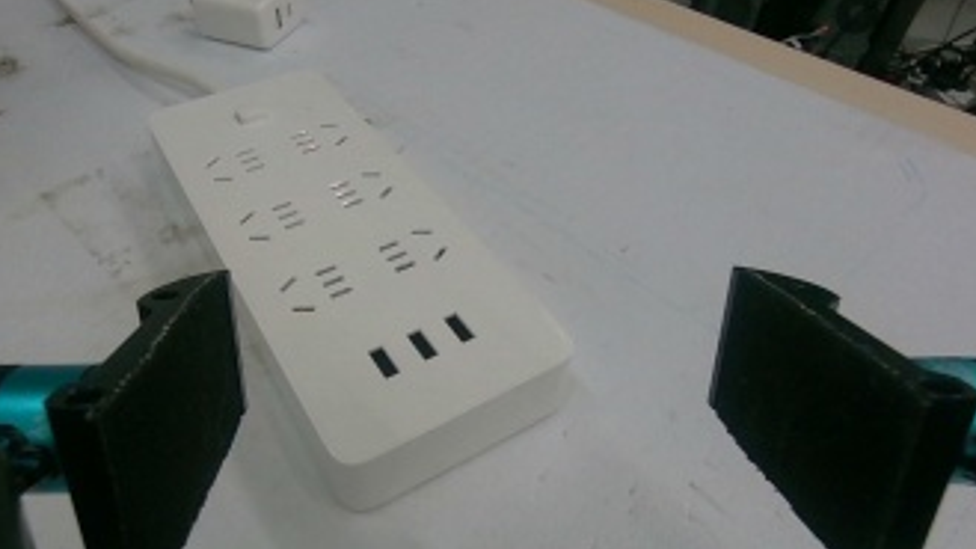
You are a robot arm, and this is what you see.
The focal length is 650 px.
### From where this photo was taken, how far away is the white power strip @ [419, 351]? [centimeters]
20 centimeters.

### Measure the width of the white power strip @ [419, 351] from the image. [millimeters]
85 millimeters.

